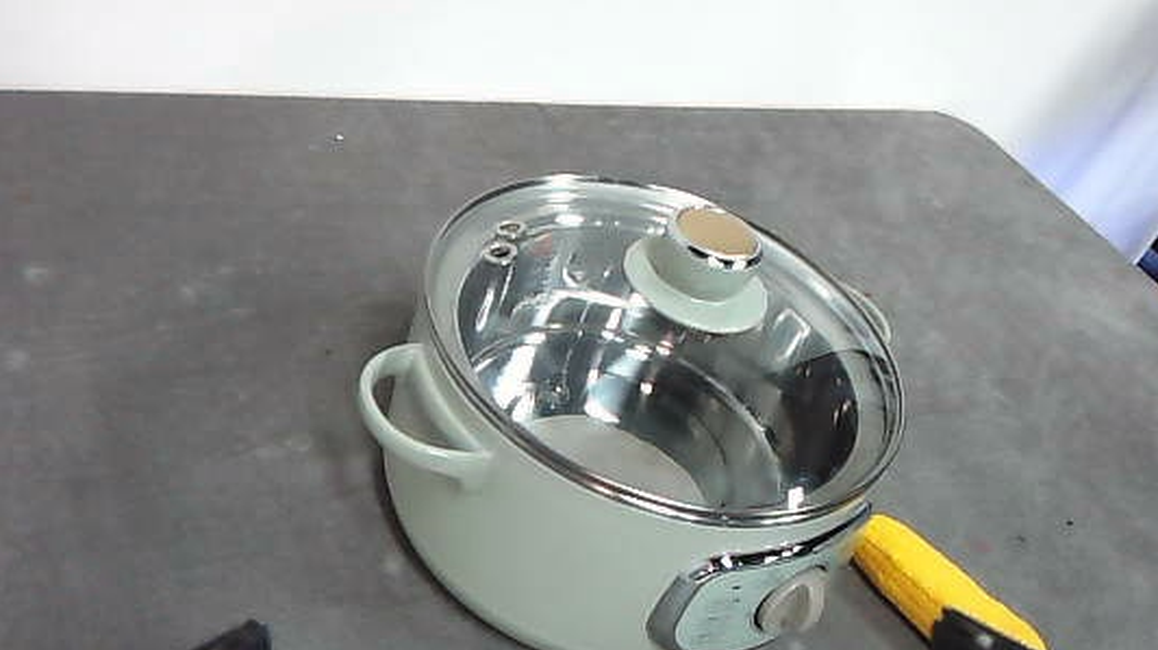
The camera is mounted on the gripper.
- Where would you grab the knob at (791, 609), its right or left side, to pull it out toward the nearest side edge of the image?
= right
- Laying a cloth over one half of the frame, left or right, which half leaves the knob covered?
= right
